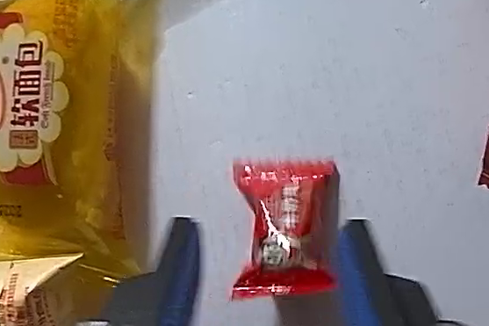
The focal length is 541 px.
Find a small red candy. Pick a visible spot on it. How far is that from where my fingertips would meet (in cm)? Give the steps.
Where the fingertips would meet: pixel (267, 239), depth: about 12.9 cm
Small red candy: pixel (285, 230), depth: about 13.8 cm
Ahead = object depth - fingertip depth = 13.8 - 12.9 = 0.9 cm
Right of the fingertips: about 0.5 cm
Down from the fingertips: about 0.0 cm
Straight-line distance = sqrt(ahead^2 + right^2 + down^2) = sqrt(0.9^2 + 0.5^2 + 0.0^2) = 1.0 cm
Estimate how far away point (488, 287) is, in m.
0.138
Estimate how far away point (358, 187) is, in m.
0.154
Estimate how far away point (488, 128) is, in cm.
14.8
